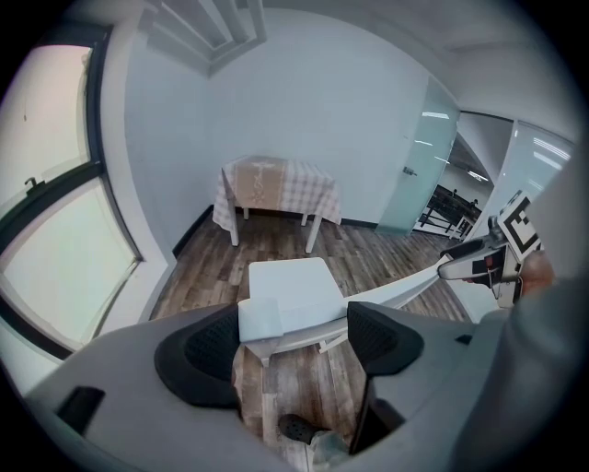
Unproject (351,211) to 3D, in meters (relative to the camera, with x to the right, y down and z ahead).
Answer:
(0.766, -0.351, 1.870)

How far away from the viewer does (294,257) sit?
1.315 meters

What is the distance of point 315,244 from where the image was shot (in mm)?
1516

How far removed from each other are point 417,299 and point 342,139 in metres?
1.877

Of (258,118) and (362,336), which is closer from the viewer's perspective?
(362,336)

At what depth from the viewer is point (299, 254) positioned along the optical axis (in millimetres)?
1351

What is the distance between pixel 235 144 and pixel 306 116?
0.783 meters

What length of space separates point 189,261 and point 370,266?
176.7 centimetres

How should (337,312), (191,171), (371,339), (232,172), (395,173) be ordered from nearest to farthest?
(371,339), (337,312), (232,172), (191,171), (395,173)

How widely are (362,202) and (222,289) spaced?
1.909 meters

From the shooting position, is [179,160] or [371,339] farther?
[179,160]

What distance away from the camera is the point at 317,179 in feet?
3.001

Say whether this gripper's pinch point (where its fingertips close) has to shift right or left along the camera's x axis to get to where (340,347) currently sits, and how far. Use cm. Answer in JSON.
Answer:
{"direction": "right", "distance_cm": 27.0}

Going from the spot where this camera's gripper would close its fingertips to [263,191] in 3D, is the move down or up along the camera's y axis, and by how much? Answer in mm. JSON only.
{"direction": "up", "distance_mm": 370}

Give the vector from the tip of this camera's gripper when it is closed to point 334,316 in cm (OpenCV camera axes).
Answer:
(1.8, 0.1, -2.5)

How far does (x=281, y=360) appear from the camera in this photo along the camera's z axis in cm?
63.4

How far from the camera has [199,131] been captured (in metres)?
1.003

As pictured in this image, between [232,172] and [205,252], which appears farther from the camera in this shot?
[205,252]

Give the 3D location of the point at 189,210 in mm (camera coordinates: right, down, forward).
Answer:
(-1051, -254, 1159)

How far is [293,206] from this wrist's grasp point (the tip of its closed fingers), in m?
0.955

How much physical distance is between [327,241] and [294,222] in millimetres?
490

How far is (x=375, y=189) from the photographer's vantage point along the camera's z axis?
1701 mm

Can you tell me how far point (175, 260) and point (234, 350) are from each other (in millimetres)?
1321

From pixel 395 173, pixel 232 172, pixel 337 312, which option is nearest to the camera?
pixel 337 312

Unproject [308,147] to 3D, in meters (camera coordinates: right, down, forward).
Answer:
(0.131, -0.957, 1.340)

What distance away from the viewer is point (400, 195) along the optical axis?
1.653m

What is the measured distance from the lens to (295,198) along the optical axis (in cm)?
98.9
